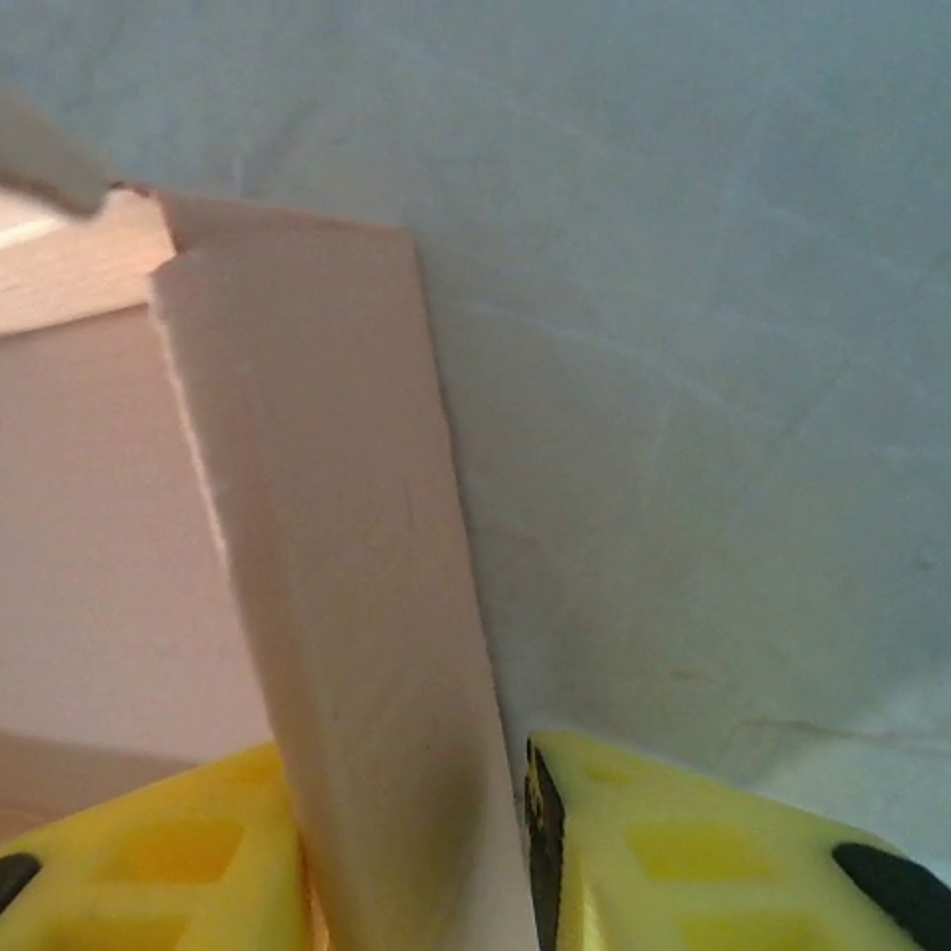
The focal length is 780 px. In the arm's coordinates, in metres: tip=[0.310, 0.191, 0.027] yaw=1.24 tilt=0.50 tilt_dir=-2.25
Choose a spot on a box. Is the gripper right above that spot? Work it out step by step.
Box: pixel (129, 529)
Going straight down, the gripper lands at: (467, 722)
Gap right in the picture ≈ -0.061 m
Gap up in the picture ≈ 0.017 m
Picture right, in the arm's axes = (cos(yaw), sin(yaw)) = (cos(1.24), sin(1.24)) = (0.325, 0.946)
Picture up, in the arm's axes = (-sin(yaw), cos(yaw)) = (-0.946, 0.325)
Move = gap right · picture right + gap up · picture up = -0.061 · (0.325, 0.946) + 0.017 · (-0.946, 0.325) = (-0.036, -0.052) m
Goal = tip + move = (0.310, 0.191) + (-0.036, -0.052) = (0.274, 0.139) m
Distance to move = √((-0.036)² + (-0.052)²) = 0.063 m
Lined up (within 0.02 m)? 0.063 ≥ 0.02, so no
